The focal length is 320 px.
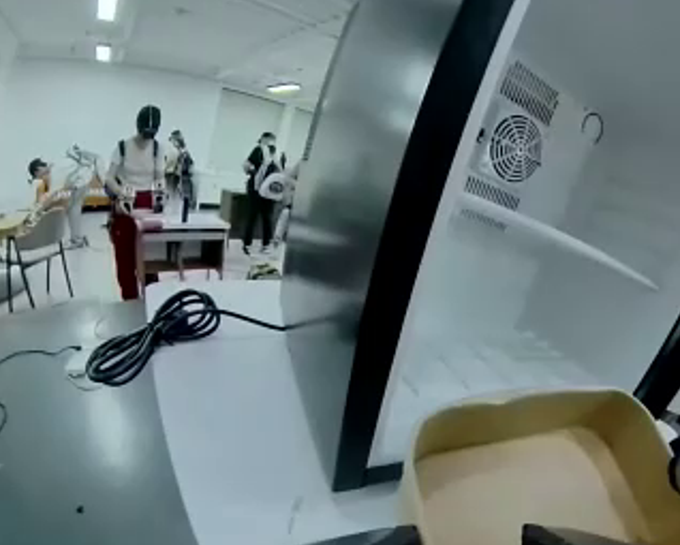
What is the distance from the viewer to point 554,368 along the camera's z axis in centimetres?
35.7

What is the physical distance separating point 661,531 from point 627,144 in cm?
50.9

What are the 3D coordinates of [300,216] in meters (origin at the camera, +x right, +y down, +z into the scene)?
(-0.043, -0.060, 0.379)

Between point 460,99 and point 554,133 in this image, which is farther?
point 554,133

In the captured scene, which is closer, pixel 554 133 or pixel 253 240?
pixel 554 133

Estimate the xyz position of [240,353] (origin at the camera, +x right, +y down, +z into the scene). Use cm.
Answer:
(-11.9, 8.9, 38.8)

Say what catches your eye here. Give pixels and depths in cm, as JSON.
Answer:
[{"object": "container", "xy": [552, 484], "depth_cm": 10.5}]

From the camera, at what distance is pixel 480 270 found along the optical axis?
0.41 metres

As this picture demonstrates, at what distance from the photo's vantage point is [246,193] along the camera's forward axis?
15.129 ft

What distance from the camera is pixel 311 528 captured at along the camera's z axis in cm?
18.9

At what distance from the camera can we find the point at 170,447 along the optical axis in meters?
0.25

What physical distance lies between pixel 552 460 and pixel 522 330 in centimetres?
40.2

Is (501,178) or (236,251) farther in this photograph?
(236,251)

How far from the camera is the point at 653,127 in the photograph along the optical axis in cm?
31.8

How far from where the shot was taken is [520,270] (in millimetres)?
431

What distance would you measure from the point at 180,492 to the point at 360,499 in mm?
137

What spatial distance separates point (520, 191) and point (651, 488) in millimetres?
381

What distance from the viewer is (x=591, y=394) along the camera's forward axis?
0.12 meters
